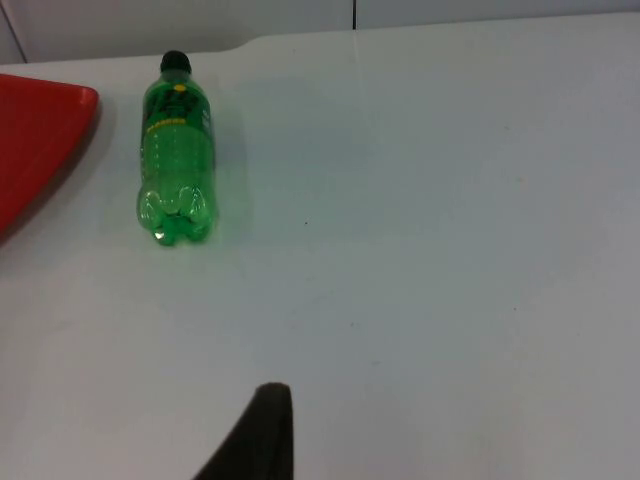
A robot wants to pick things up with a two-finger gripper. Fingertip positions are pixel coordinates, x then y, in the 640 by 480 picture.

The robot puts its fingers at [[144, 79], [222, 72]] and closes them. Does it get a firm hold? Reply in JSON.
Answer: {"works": false, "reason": "off_balance"}

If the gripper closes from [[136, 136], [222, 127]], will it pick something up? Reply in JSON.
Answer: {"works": true}

